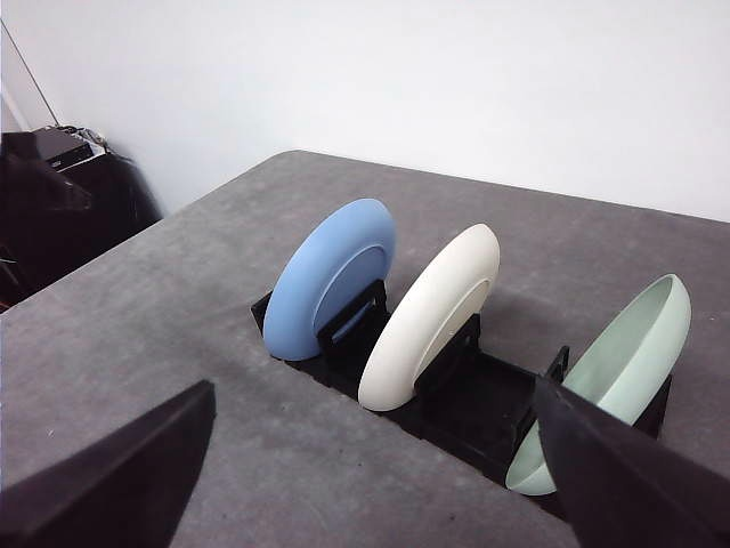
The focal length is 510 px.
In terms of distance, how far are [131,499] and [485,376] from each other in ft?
1.592

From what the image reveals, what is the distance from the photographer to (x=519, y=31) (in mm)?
715

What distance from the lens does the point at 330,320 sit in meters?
0.539

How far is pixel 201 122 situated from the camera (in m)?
1.346

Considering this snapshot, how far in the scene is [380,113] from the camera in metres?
0.950

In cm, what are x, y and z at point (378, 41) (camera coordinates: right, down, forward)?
(0.5, -38.4, 86.3)

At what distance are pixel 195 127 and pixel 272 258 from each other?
0.743 metres

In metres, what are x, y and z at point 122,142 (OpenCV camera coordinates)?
(-0.838, -0.432, 1.722)

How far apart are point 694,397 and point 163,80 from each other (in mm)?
1346

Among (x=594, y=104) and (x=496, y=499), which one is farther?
(x=594, y=104)

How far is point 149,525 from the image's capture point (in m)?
0.093

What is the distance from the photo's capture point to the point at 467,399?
521 millimetres

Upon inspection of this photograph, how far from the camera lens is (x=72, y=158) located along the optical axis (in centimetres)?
173.5

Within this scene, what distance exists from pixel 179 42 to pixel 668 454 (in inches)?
52.72

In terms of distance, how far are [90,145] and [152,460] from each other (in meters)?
1.977

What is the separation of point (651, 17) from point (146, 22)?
1109 mm

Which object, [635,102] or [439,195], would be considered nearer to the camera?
[635,102]

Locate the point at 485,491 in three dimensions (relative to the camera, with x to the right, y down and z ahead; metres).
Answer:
(0.095, 0.189, 0.446)

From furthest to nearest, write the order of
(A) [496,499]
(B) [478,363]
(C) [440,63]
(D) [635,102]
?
(C) [440,63]
(D) [635,102]
(B) [478,363]
(A) [496,499]

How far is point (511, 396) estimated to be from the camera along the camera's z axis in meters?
0.513

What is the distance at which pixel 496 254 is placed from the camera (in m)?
0.462

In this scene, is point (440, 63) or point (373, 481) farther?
point (440, 63)

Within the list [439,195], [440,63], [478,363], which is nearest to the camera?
[478,363]
